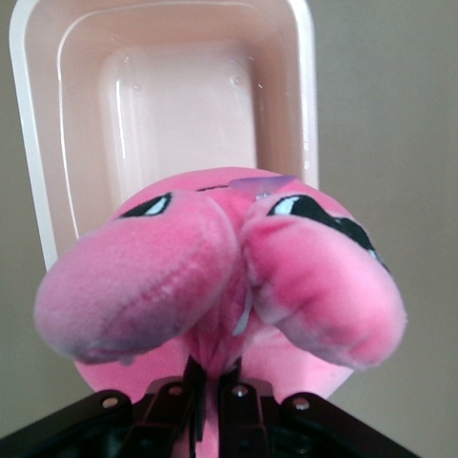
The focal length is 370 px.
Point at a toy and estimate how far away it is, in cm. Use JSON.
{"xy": [218, 266], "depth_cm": 11.9}
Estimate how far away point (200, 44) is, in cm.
40.8
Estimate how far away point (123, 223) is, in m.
0.124
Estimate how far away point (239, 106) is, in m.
0.423
